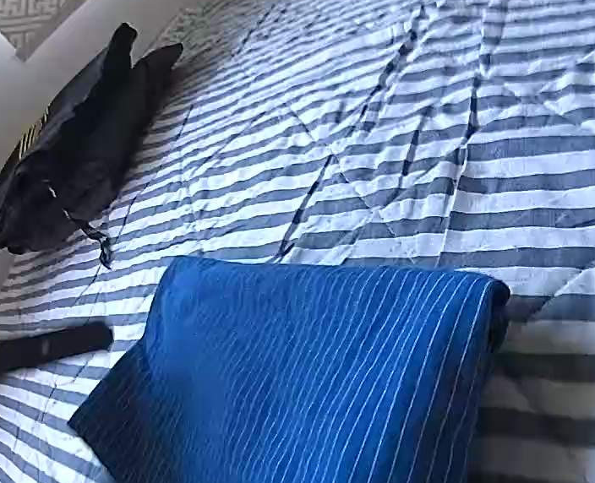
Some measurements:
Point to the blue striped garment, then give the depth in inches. (322, 427), 5.8in
